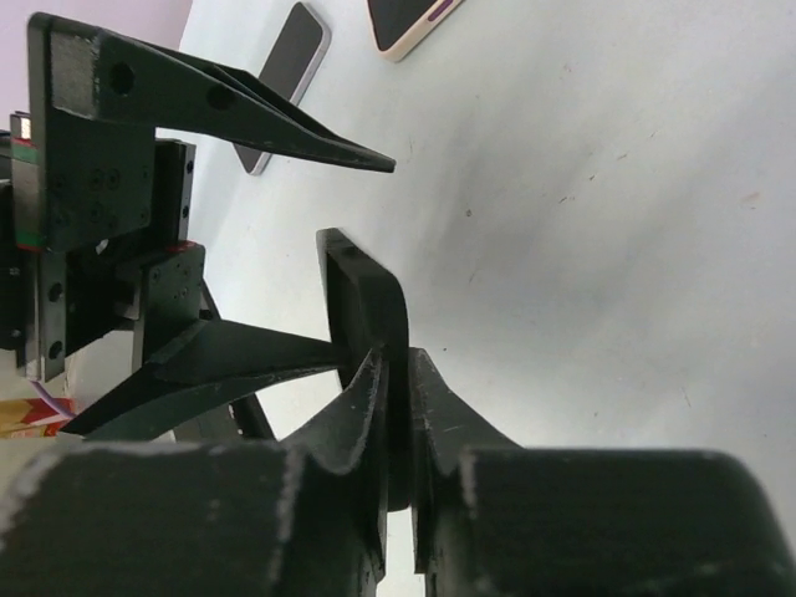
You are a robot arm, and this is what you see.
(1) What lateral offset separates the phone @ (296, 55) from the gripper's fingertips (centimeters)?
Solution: 9.0 left
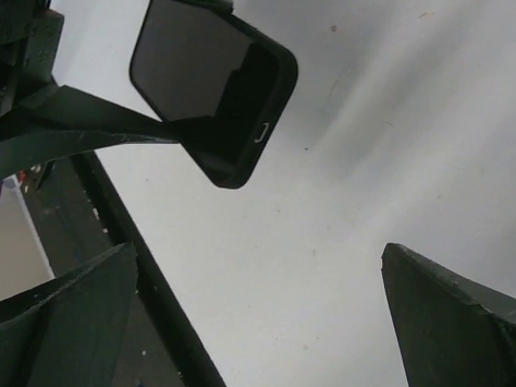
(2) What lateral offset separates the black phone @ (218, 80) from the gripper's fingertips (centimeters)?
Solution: 2.3 left
